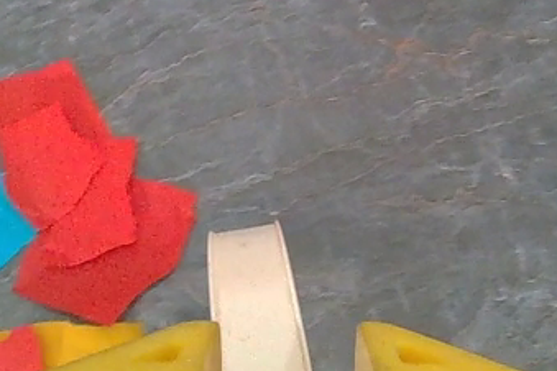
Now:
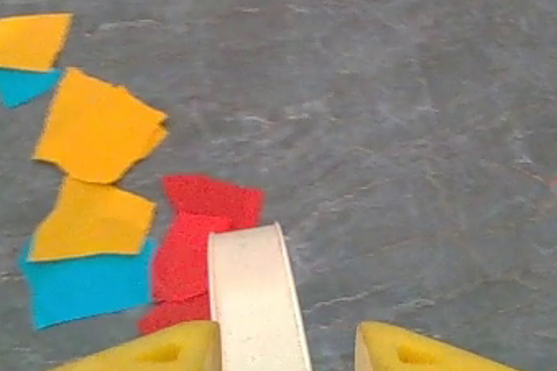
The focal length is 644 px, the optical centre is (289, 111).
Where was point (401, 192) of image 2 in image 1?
[235, 60]
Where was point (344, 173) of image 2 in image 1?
[169, 39]
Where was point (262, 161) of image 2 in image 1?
[69, 28]
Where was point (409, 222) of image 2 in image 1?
[244, 92]
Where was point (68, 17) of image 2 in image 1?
out of view
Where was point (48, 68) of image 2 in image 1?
out of view
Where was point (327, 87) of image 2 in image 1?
out of view
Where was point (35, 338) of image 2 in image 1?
out of view
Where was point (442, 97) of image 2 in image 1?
out of view
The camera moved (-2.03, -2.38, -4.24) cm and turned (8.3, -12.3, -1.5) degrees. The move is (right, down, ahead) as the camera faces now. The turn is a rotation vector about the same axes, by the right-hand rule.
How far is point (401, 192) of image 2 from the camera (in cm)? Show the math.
Same point in image 1: (235, 60)
Lens distortion: small
With the camera's turn undone = (235, 60) rotated by (-8.3, 12.3, 1.5) degrees = (374, 154)
Disparity in y = 154 − 192 = -38 px
Pixels from centre = 154 − 111 = 43 px
Depth = (focal length × move down − pixels from centre × move ahead) / disparity = (644 × (-2.38) − 43 × (-4.24)) / (-38) = (-1532.72 − (-182.32)) / (-38) = -1350.4 / (-38) = 35.5 cm
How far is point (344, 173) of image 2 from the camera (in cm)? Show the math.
Same point in image 1: (169, 39)
Lens distortion: small
With the camera's turn undone = (169, 39) rotated by (-8.3, 12.3, 1.5) degrees = (310, 132)
Disparity in y = 132 − 173 = -41 px
Pixels from centre = 132 − 111 = 21 px
Depth = (focal length × move down − pixels from centre × move ahead) / disparity = (644 × (-2.38) − 21 × (-4.24)) / (-41) = (-1532.72 − (-89.04)) / (-41) = -1443.68 / (-41) = 35.2 cm
